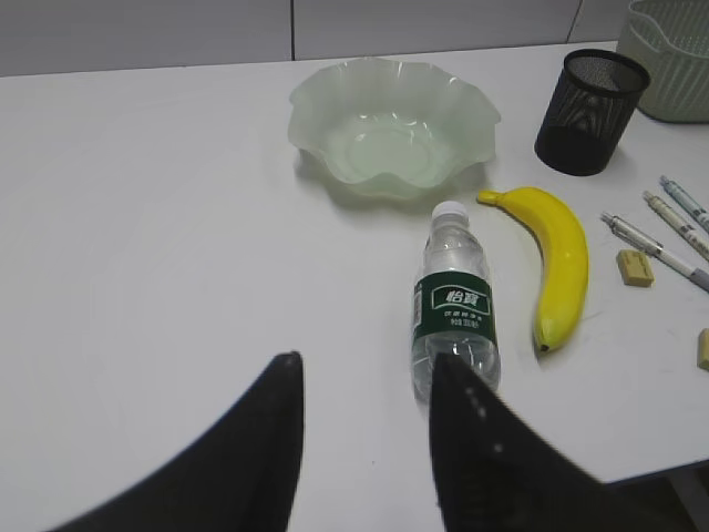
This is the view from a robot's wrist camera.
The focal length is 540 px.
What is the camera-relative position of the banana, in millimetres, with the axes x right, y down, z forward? (171, -21, 473)
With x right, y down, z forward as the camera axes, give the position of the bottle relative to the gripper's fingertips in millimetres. (64, 18, 242)
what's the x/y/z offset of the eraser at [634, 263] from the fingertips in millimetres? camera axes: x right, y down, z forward (238, -17, 351)
